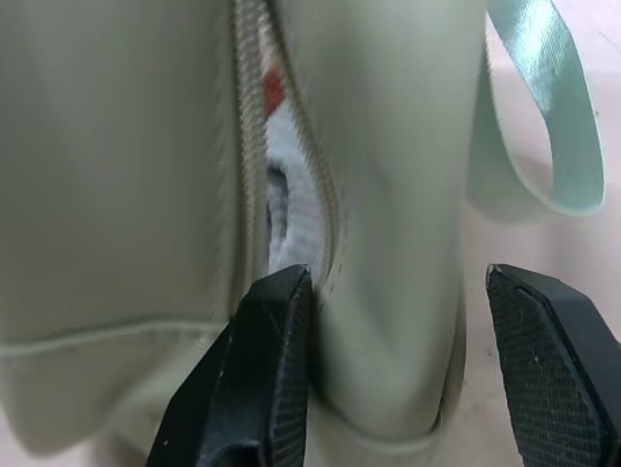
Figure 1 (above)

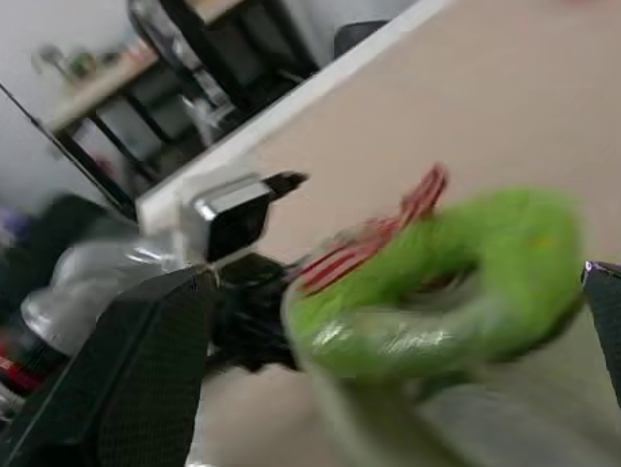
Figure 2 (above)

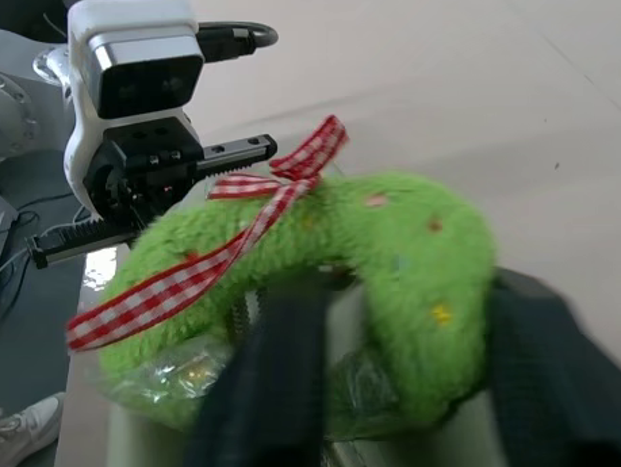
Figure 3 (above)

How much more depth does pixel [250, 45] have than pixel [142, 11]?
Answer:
Around 46 mm.
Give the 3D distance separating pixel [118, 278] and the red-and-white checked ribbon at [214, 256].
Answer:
Around 28 mm.
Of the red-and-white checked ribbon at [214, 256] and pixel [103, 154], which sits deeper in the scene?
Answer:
Pixel [103, 154].
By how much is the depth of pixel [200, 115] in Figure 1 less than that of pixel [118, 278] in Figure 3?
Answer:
39 mm.
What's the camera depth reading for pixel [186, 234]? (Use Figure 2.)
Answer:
Around 282 mm.
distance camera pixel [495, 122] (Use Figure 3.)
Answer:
Around 353 mm.
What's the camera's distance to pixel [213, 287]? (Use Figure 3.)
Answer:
Around 101 mm.
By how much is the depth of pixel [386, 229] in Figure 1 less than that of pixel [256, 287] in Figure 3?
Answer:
25 mm.
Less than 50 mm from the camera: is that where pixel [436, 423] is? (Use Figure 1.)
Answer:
No.
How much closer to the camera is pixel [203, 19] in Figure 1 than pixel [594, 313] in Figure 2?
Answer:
25 mm.
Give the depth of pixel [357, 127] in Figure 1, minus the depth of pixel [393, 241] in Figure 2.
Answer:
-141 mm.
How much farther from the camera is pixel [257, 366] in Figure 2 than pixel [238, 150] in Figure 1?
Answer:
224 mm.
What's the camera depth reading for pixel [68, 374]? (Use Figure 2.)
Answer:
Around 67 mm.
